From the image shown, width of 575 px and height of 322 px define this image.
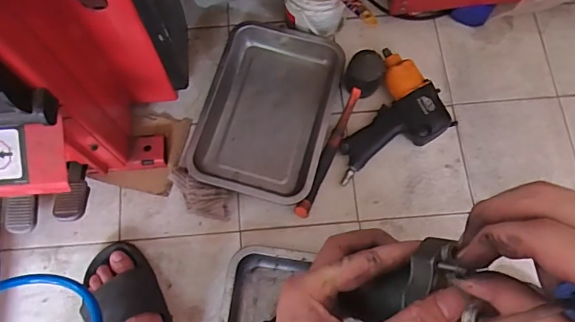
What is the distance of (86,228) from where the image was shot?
77.0 centimetres

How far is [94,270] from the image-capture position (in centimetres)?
73.1

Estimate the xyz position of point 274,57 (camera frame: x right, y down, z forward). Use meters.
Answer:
(-0.025, -0.197, 0.874)

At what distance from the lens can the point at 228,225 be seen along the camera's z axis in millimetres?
779

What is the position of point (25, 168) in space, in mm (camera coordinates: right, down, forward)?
(-311, 9, 547)

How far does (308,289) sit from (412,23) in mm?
776

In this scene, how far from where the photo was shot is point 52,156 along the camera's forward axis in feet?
1.770

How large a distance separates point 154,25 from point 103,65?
0.116 meters

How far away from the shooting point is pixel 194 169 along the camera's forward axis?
763 mm

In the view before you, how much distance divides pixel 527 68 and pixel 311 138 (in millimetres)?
450

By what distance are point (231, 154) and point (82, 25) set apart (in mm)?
313

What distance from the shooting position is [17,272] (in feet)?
2.442

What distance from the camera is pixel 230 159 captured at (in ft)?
2.622

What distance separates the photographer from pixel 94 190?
777mm

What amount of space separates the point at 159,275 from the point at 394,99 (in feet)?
1.649

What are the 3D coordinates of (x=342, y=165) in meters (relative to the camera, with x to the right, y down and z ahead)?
(0.096, 0.008, 0.806)

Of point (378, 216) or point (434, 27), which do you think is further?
point (434, 27)

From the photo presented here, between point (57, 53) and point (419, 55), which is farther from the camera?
point (419, 55)

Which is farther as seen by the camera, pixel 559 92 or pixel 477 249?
pixel 559 92

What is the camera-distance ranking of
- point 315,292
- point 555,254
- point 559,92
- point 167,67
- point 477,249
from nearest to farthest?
1. point 555,254
2. point 477,249
3. point 315,292
4. point 167,67
5. point 559,92

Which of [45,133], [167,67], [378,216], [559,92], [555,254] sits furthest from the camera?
[559,92]

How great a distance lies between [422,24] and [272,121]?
36.4 cm

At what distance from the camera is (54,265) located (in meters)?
0.754
